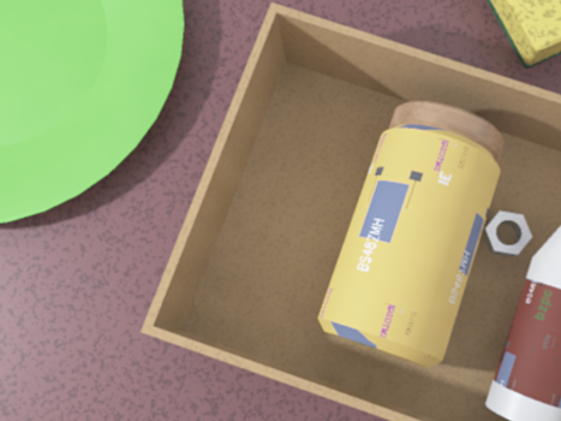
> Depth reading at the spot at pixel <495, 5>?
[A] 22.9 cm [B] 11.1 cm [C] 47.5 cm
C
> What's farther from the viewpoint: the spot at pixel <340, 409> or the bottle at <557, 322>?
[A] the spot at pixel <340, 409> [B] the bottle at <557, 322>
A
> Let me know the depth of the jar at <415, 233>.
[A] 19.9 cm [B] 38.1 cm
B
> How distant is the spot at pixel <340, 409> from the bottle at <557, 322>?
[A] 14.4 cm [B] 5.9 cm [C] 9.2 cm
A
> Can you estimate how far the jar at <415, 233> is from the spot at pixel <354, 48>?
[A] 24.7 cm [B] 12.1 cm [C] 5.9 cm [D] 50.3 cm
B
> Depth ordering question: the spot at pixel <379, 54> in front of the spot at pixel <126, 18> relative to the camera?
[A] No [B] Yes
B
